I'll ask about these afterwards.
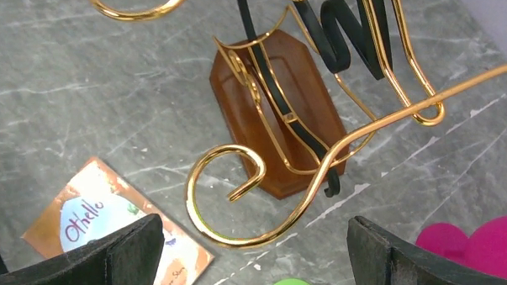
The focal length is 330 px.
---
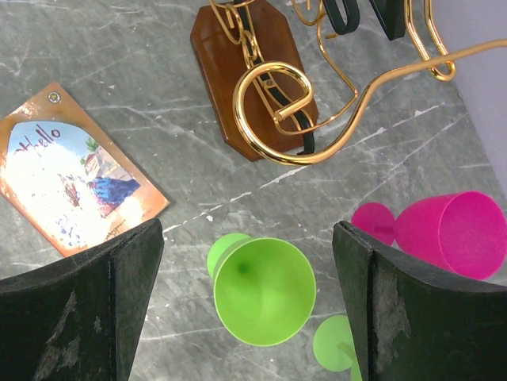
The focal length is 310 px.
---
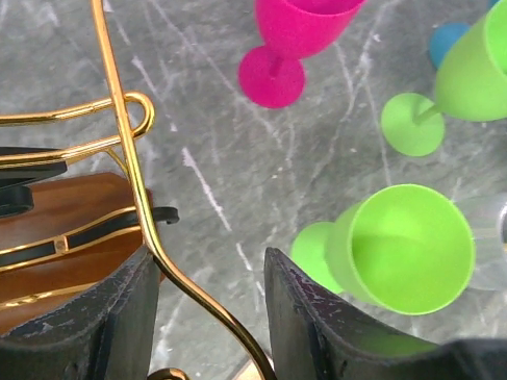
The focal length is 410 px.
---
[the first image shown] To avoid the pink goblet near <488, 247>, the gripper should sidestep left.
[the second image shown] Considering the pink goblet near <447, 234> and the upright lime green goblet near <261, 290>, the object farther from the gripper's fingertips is the pink goblet.
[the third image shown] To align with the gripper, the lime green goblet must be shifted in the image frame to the left.
